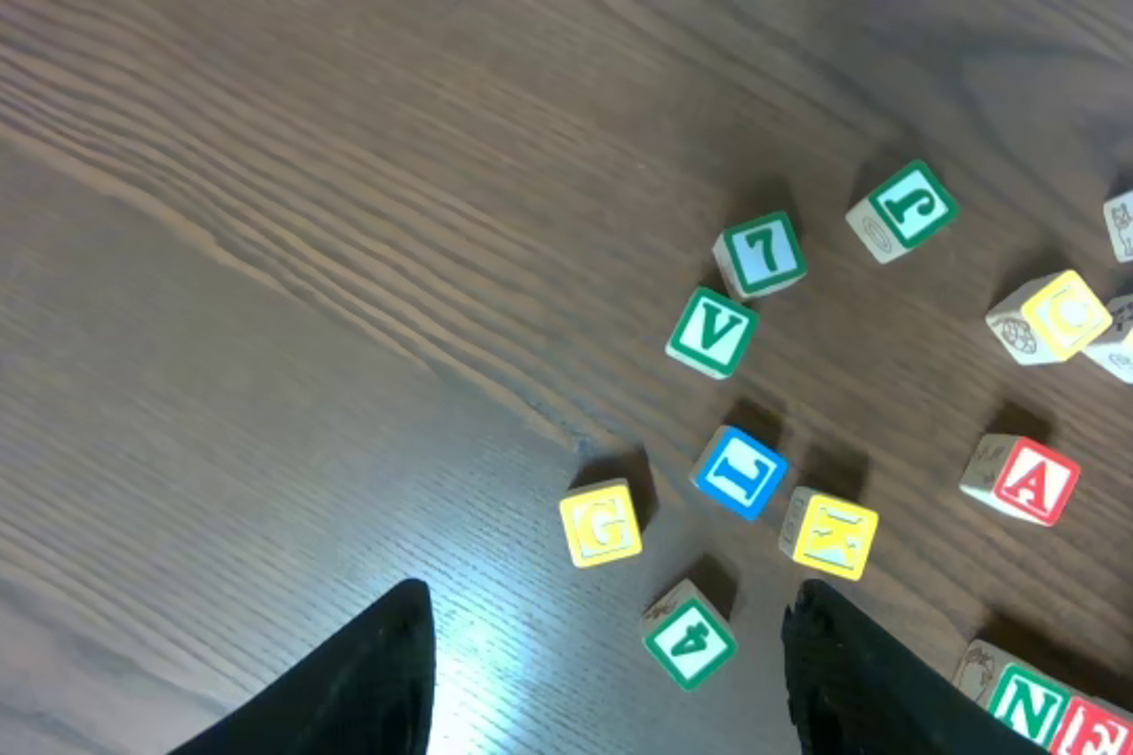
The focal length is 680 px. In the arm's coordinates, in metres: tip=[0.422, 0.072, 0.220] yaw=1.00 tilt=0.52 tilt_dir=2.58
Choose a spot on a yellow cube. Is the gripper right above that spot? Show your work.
Yellow cube: pixel (603, 531)
Spot straight below the gripper: (602, 487)
Offset right in the picture ≈ 0.000 m
Offset up in the picture ≈ -0.019 m
Picture right, in the arm's axes = (cos(yaw), sin(yaw)) = (cos(1.00), sin(1.00)) = (0.540, 0.841)
Picture up, in the arm's axes = (-sin(yaw), cos(yaw)) = (-0.841, 0.540)
Move = offset right × picture right + offset up × picture up = 0.000 × (0.540, 0.841) + (-0.019) × (-0.841, 0.540) = (0.016, -0.010) m
New position = tip + move = (0.422, 0.072) + (0.016, -0.010) = (0.438, 0.062) m
Length of the move = √(0.016² + (-0.010)²) = 0.019 m
Lined up (within 0.02 m)? 0.019 < 0.02, so yes
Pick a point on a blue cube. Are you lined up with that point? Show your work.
Blue cube: pixel (737, 475)
Spot straight below the gripper: (602, 487)
Offset right in the picture ≈ 0.057 m
Offset up in the picture ≈ 0.006 m
Picture right, in the arm's axes = (cos(yaw), sin(yaw)) = (cos(1.00), sin(1.00)) = (0.540, 0.841)
Picture up, in the arm's axes = (-sin(yaw), cos(yaw)) = (-0.841, 0.540)
Move = offset right × picture right + offset up × picture up = 0.057 × (0.540, 0.841) + 0.006 × (-0.841, 0.540) = (0.026, 0.051) m
New position = tip + move = (0.422, 0.072) + (0.026, 0.051) = (0.448, 0.123) m
Length of the move = √(0.026² + 0.051²) = 0.057 m
Lined up (within 0.02 m)? 0.057 ≥ 0.02, so no
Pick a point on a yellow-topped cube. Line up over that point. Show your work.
Yellow-topped cube: pixel (1045, 324)
Spot straight below the gripper: (602, 487)
Offset right in the picture ≈ 0.188 m
Offset up in the picture ≈ 0.071 m
Picture right, in the arm's axes = (cos(yaw), sin(yaw)) = (cos(1.00), sin(1.00)) = (0.540, 0.841)
Picture up, in the arm's axes = (-sin(yaw), cos(yaw)) = (-0.841, 0.540)
Move = offset right × picture right + offset up × picture up = 0.188 × (0.540, 0.841) + 0.071 × (-0.841, 0.540) = (0.042, 0.196) m
New position = tip + move = (0.422, 0.072) + (0.042, 0.196) = (0.464, 0.268) m
Length of the move = √(0.042² + 0.196²) = 0.200 m
Lined up already (within 0.02 m)? 0.200 ≥ 0.02, so no
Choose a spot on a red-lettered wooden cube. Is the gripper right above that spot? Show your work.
Red-lettered wooden cube: pixel (1022, 479)
Spot straight below the gripper: (602, 487)
Offset right in the picture ≈ 0.178 m
Offset up in the picture ≈ 0.005 m
Picture right, in the arm's axes = (cos(yaw), sin(yaw)) = (cos(1.00), sin(1.00)) = (0.540, 0.841)
Picture up, in the arm's axes = (-sin(yaw), cos(yaw)) = (-0.841, 0.540)
Move = offset right × picture right + offset up × picture up = 0.178 × (0.540, 0.841) + 0.005 × (-0.841, 0.540) = (0.092, 0.152) m
New position = tip + move = (0.422, 0.072) + (0.092, 0.152) = (0.514, 0.224) m
Length of the move = √(0.092² + 0.152²) = 0.178 m
Lined up (within 0.02 m)? 0.178 ≥ 0.02, so no
